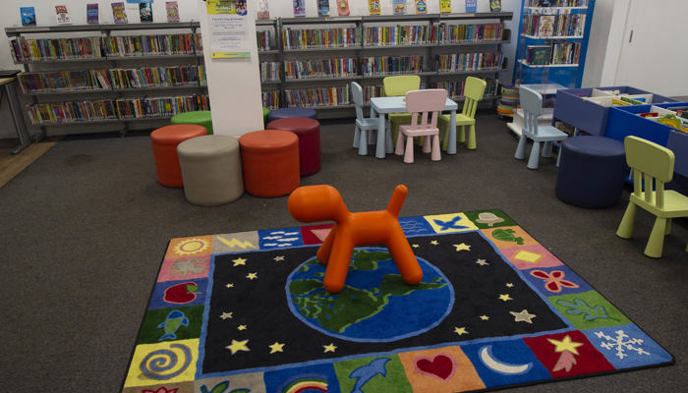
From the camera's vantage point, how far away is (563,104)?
17.0 feet

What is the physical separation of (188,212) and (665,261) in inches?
147

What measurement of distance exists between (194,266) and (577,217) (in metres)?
3.08

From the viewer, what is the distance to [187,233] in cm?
392

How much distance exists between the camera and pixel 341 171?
5.18 m

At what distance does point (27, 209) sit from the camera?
14.5 feet

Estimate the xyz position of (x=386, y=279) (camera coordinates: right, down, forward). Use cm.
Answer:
(28, 55, 322)

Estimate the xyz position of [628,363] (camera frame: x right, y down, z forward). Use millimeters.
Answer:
(1444, 846, 2477)

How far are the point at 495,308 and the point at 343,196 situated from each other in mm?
1964

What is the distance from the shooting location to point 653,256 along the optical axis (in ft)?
11.3

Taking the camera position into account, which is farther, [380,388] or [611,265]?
[611,265]

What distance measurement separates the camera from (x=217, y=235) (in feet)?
12.7

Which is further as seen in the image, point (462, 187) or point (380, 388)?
point (462, 187)

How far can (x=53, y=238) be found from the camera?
3896mm

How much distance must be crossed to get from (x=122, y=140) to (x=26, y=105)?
1414 millimetres

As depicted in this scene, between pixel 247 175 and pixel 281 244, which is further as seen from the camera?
pixel 247 175

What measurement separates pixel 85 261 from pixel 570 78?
20.2ft

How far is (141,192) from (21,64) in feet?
10.6

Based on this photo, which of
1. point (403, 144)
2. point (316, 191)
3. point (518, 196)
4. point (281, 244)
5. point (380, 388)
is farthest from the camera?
point (403, 144)

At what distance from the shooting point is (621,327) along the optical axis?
273 cm

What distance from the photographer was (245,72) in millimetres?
4629

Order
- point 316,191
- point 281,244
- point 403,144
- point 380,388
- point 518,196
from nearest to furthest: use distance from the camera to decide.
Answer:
1. point 380,388
2. point 316,191
3. point 281,244
4. point 518,196
5. point 403,144

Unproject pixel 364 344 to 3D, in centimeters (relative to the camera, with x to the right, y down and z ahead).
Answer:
(11, 80, 264)
